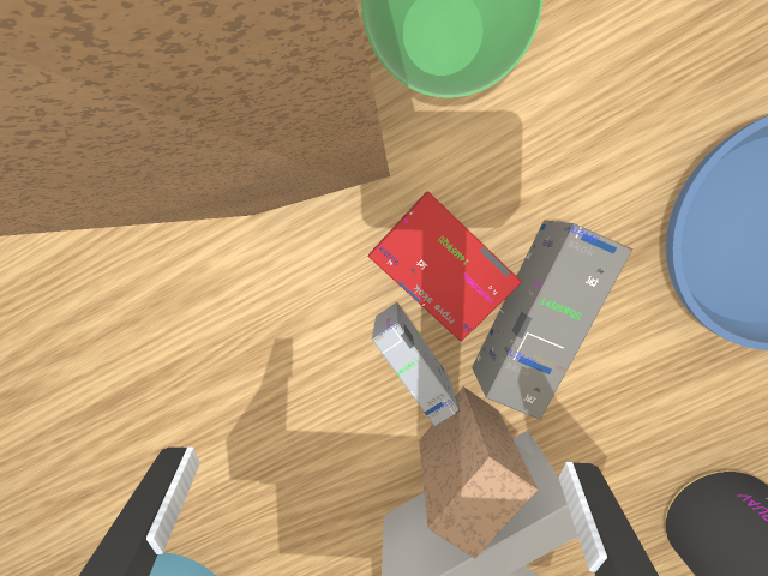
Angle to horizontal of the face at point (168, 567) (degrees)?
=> 90
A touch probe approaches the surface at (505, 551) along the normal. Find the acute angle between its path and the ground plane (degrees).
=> 90
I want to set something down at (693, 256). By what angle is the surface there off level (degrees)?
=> 0
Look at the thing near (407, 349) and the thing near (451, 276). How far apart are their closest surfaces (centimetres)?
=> 1
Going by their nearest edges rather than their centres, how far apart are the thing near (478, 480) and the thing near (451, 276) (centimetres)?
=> 4
